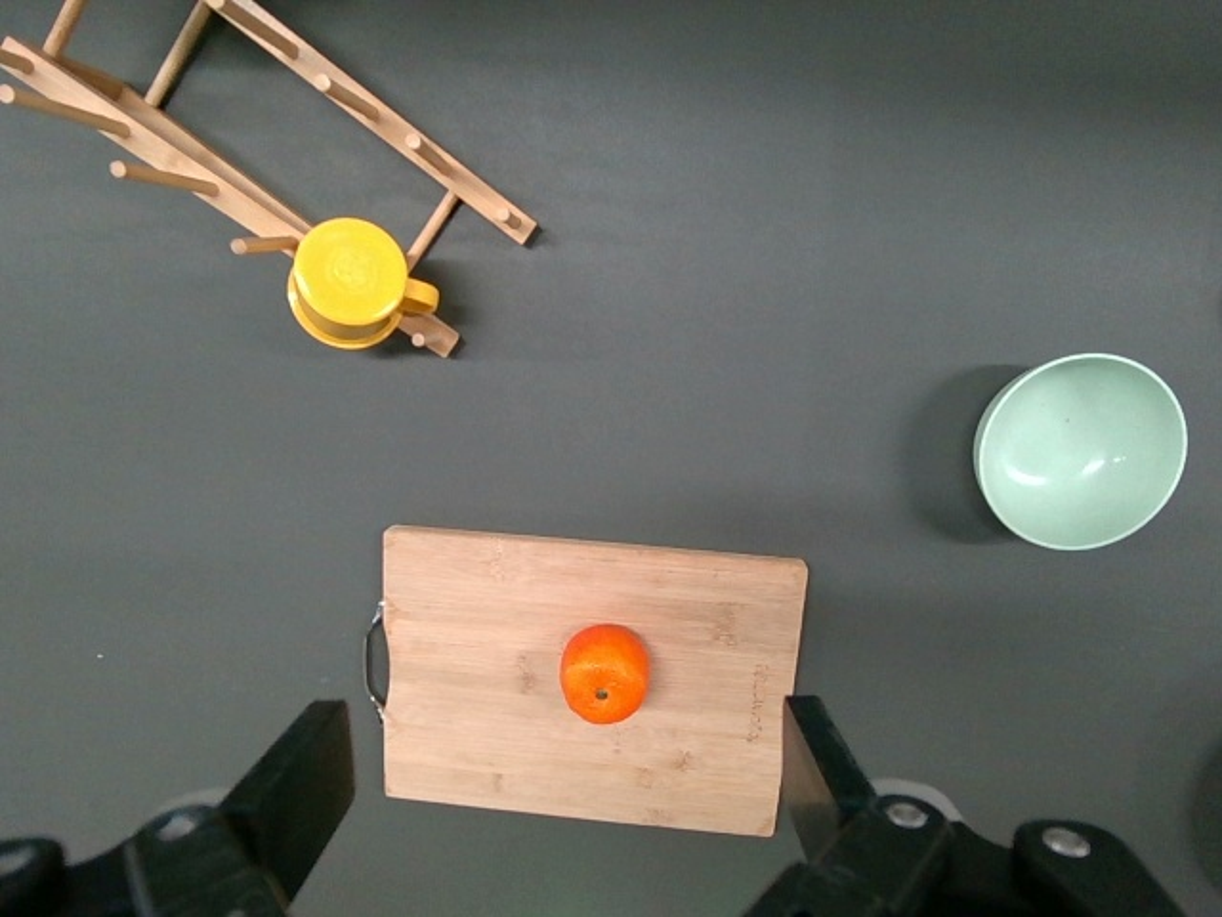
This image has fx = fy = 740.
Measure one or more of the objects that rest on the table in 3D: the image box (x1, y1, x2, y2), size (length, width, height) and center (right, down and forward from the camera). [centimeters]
- light green bowl: [974, 353, 1188, 550]; [12.6, 12.5, 5.0]; [32.4, -0.4, 51.8] cm

